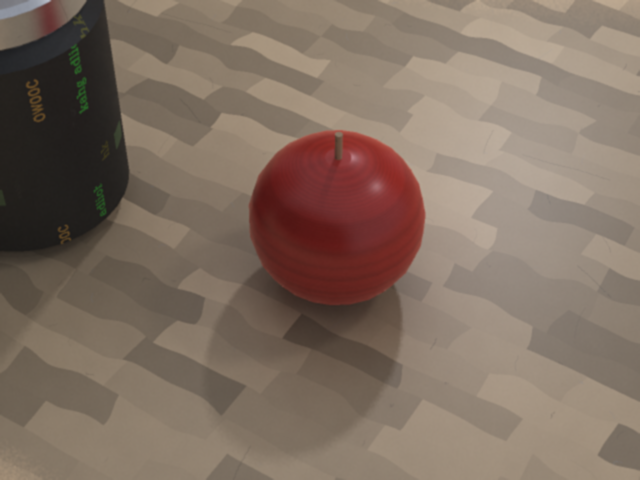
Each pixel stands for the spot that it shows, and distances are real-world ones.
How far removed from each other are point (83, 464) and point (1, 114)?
0.376 feet

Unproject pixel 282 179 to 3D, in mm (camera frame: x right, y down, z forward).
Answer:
(-12, -20, 390)

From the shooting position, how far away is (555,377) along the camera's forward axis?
0.400 m

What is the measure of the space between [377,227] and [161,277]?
90mm

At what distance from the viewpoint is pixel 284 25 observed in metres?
0.532

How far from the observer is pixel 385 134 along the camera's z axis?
1.584ft

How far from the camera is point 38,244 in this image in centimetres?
42.8

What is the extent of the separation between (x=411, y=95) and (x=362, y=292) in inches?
5.17

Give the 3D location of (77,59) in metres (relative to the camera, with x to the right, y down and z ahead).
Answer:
(-0.079, -0.059, 0.386)

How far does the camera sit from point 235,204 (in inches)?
17.89

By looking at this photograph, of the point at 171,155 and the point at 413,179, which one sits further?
the point at 171,155

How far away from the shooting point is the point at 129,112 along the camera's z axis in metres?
0.491

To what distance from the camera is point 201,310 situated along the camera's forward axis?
0.418 metres

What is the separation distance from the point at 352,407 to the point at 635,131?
181mm

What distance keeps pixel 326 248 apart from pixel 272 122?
0.118 meters

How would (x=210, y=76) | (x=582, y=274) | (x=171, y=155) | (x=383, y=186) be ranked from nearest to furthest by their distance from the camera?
1. (x=383, y=186)
2. (x=582, y=274)
3. (x=171, y=155)
4. (x=210, y=76)

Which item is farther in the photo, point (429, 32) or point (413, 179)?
point (429, 32)

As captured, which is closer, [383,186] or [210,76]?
[383,186]

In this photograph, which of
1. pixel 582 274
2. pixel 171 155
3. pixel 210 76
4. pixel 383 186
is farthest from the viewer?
pixel 210 76

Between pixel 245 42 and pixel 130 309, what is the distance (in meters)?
0.157

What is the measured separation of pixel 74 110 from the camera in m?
0.397

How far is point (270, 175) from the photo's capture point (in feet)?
1.300

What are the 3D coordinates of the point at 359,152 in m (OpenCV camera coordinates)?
(0.013, -0.029, 0.393)
